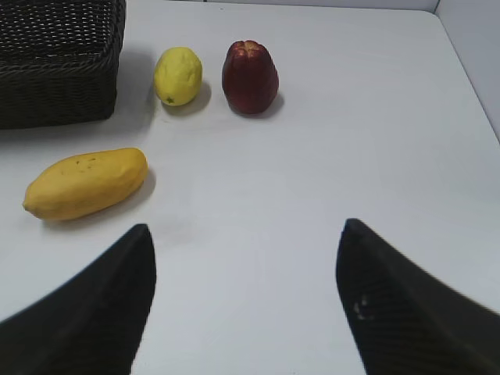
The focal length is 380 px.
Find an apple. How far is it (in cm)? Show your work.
Pixel: (251, 82)
Endpoints: (250, 41), (250, 113)
Span in pixels = 113 - 41 = 72 px
True span ≈ 8.6 cm
Depth = focal length * true span / span in pixels = 380 * 8.6 / 72 = 45.4 cm
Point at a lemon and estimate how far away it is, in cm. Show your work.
Pixel: (177, 70)
Endpoints: (178, 47), (178, 105)
Span in pixels = 105 - 47 = 58 px
True span ≈ 7.4 cm
Depth = focal length * true span / span in pixels = 380 * 7.4 / 58 = 48.5 cm
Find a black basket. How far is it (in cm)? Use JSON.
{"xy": [61, 44], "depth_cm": 53.9}
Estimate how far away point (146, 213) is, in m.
0.402
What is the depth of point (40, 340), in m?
0.063
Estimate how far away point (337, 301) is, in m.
0.351
